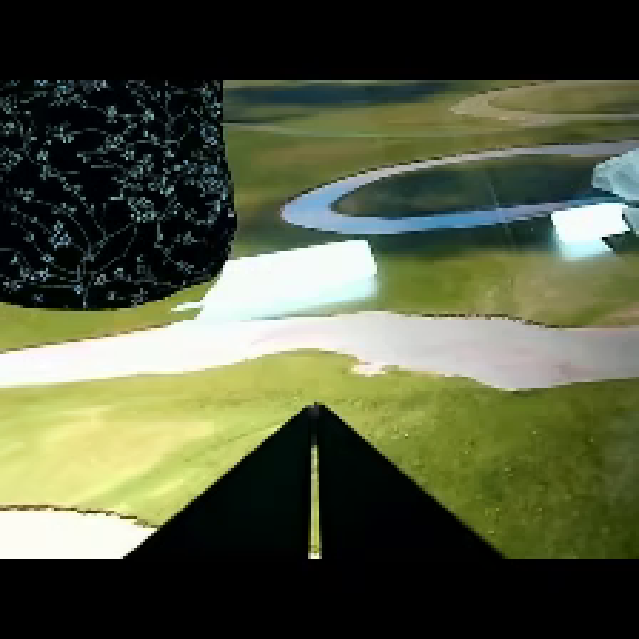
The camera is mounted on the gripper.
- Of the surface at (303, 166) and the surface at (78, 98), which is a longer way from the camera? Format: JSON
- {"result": "surface at (303, 166)"}
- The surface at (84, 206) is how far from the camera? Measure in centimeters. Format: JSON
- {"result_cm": 47.8}
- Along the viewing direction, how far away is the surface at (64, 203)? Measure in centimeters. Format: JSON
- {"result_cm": 47.7}
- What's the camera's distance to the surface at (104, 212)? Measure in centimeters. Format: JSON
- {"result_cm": 47.8}
